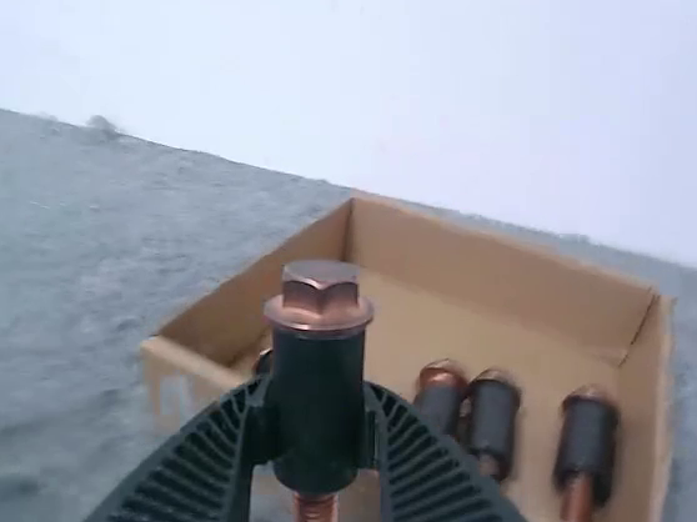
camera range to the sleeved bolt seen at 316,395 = 4.1 inches
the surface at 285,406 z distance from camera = 4.2 inches
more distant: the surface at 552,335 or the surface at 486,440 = the surface at 552,335
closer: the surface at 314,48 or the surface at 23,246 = the surface at 23,246
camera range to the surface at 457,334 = 10.6 inches
